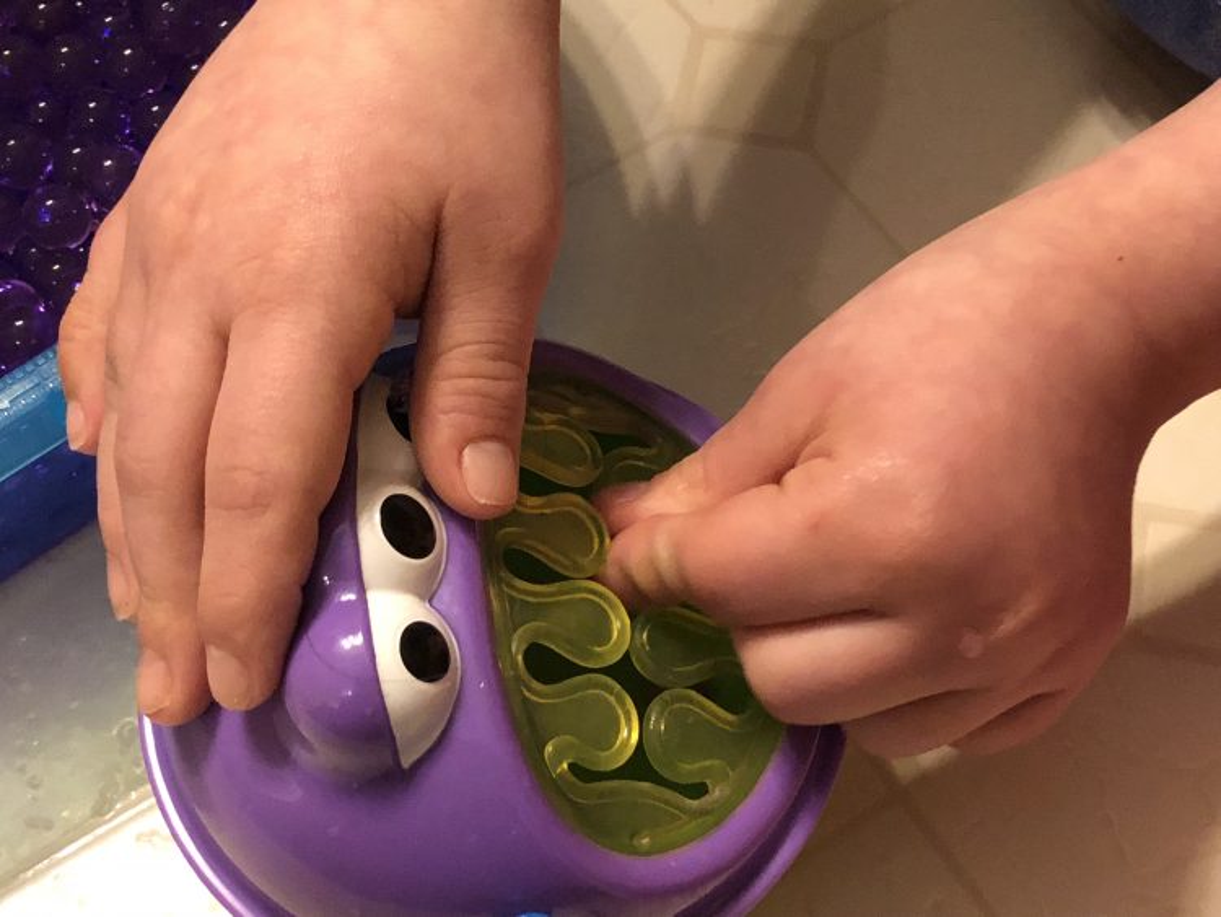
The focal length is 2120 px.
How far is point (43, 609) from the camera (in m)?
0.393
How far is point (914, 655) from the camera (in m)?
0.300
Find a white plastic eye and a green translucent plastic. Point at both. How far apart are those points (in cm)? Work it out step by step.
White plastic eye: pixel (402, 579), depth ≈ 28.8 cm
Green translucent plastic: pixel (606, 662), depth ≈ 31.5 cm
Offset across the image ≈ 3.1 cm
Depth offset = 31.5 − 28.8 = 2.7 cm
Total distance = √(offset across the image² + depth offset²) = √(3.1² + 2.7²) = 4.1 cm
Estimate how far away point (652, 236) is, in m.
0.419
